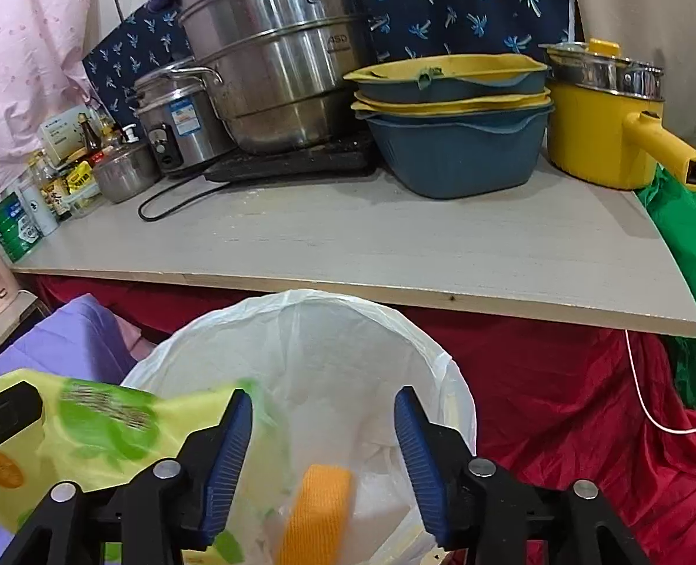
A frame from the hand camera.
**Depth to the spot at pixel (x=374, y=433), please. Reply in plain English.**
Relative to the camera, the spot at pixel (x=374, y=433) sits at a depth of 36.5 centimetres.

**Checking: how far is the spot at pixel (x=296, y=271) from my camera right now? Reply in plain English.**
The estimated depth of the spot at pixel (x=296, y=271) from the camera is 31.9 centimetres.

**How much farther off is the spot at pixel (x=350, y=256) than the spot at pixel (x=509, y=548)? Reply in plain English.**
Along the optical axis, the spot at pixel (x=350, y=256) lies beyond the spot at pixel (x=509, y=548) by 27.5 centimetres.

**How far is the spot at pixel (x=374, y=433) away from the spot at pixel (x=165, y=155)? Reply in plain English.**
The spot at pixel (x=374, y=433) and the spot at pixel (x=165, y=155) are 67.2 centimetres apart.

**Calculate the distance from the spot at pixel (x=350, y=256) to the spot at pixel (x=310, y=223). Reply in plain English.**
In the real scene, the spot at pixel (x=350, y=256) and the spot at pixel (x=310, y=223) are separated by 9.3 centimetres, point to point.

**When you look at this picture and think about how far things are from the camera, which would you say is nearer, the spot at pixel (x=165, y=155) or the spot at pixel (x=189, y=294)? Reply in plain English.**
Comparing the spot at pixel (x=165, y=155) with the spot at pixel (x=189, y=294), the nearer to the camera is the spot at pixel (x=189, y=294).

